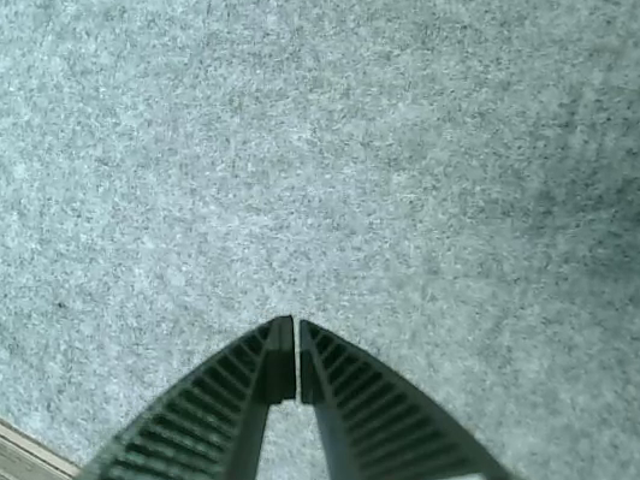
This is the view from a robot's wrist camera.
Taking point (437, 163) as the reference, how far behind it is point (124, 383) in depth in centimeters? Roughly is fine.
5 centimeters
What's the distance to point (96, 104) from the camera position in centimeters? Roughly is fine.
29 centimeters
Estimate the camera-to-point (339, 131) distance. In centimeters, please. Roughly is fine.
25 centimeters
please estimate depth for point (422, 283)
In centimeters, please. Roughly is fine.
23 centimeters
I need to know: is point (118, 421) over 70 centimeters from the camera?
no
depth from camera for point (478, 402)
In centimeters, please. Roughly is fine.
23 centimeters
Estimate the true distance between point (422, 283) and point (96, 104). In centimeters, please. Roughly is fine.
19 centimeters
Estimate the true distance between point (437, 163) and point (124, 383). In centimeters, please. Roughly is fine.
19 centimeters
